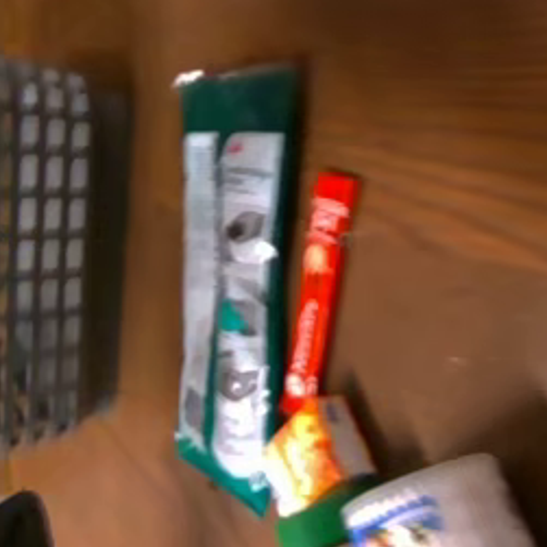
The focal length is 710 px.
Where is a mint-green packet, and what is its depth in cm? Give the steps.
Position in the image: (242, 101)
Endpoints: (234, 493), (239, 70)
Size in pixels = √((239 − 234)² + (493 − 70)²) = 423 px
Real size ≈ 29.6 cm
Distance from the camera = focal length × real size ÷ size in pixels = 710 × 29.6 ÷ 423 = 49.7 cm
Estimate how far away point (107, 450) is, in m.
0.733
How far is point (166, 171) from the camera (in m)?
0.600
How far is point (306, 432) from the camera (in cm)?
41.0
